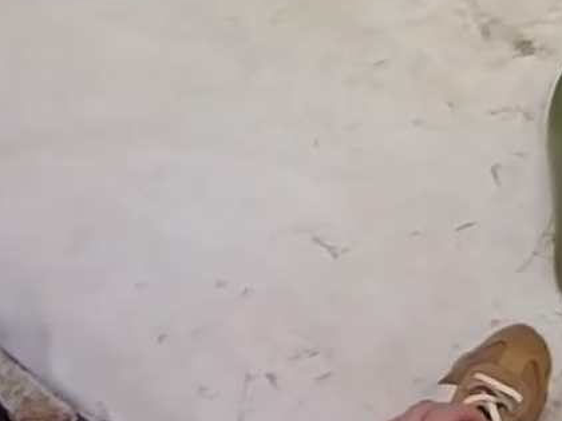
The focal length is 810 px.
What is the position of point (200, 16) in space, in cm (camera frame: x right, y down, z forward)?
(-9.0, -21.6, 89.7)

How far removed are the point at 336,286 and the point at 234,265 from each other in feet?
0.320

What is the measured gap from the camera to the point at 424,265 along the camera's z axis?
2.378ft

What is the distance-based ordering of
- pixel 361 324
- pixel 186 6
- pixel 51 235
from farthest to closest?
pixel 186 6
pixel 51 235
pixel 361 324

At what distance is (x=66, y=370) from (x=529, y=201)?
0.436m

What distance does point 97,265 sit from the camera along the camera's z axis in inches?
30.29

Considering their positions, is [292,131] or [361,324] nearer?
[361,324]

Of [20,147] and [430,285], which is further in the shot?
[20,147]

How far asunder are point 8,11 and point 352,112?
0.433m

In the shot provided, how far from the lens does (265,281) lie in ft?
2.436

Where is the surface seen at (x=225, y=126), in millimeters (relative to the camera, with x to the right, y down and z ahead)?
(-57, -86, 828)

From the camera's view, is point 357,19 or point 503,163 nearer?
point 503,163

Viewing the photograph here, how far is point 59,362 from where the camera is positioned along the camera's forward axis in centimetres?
70.6

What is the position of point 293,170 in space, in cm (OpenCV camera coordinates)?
(1.3, -4.0, 79.5)

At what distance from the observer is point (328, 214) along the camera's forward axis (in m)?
0.767

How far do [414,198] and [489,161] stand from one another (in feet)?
0.268

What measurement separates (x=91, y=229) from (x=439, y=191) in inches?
13.21

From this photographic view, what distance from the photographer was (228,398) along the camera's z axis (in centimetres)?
68.3

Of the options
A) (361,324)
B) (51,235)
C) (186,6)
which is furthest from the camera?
(186,6)

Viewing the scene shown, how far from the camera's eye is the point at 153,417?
67.6 cm

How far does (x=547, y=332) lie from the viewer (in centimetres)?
67.8

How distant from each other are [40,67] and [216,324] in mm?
386

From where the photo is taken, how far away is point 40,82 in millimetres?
907
